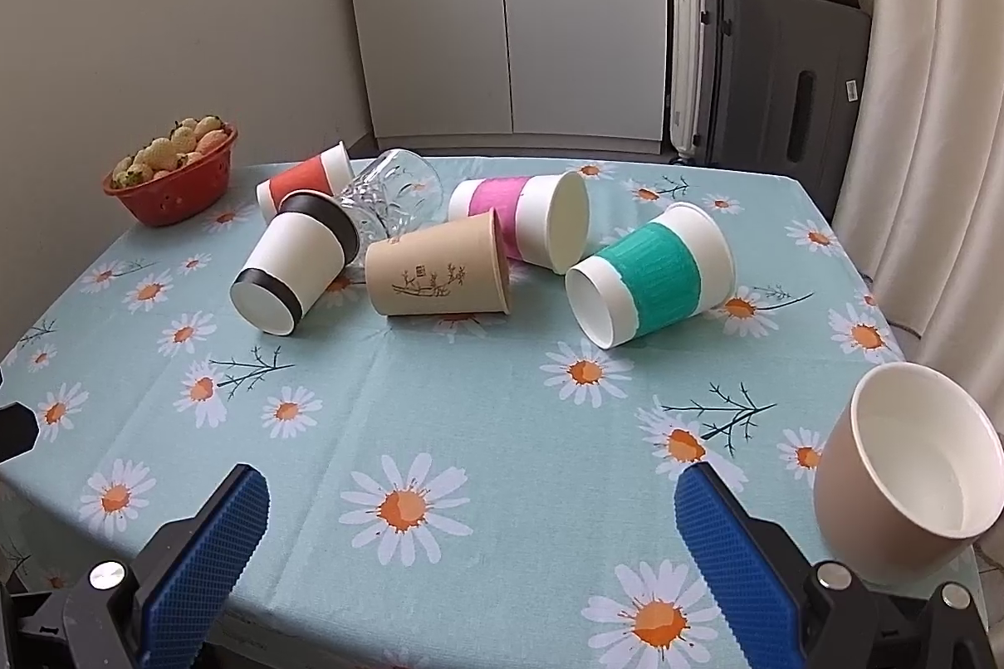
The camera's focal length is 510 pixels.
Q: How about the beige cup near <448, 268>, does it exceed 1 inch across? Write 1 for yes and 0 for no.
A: 1
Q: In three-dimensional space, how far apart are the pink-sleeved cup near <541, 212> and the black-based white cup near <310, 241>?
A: 6.4 inches
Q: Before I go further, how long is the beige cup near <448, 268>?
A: 3.6 inches
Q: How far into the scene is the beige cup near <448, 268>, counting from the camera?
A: 12.3 inches
